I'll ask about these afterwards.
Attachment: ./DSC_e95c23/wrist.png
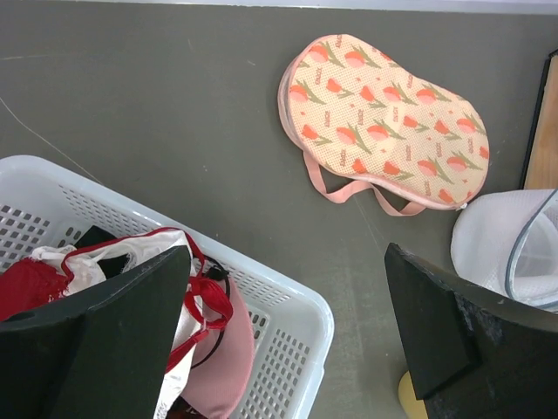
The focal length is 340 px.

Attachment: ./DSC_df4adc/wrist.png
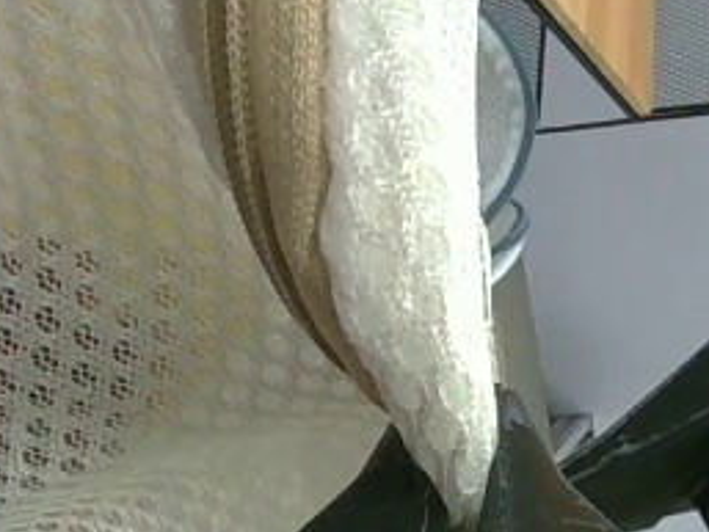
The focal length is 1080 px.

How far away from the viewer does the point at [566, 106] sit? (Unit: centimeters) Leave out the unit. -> 62.5
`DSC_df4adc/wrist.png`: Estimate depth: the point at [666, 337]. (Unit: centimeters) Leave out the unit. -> 86.8
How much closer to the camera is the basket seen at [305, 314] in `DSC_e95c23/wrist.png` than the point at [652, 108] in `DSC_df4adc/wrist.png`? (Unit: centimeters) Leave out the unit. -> 24.7
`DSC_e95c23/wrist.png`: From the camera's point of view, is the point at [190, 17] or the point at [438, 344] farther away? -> point at [190, 17]
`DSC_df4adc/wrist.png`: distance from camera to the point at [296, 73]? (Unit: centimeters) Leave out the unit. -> 10.5
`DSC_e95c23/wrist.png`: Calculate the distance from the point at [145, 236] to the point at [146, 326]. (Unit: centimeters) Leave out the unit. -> 20.4
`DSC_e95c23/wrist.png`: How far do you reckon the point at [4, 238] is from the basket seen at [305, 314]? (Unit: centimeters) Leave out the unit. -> 30.6
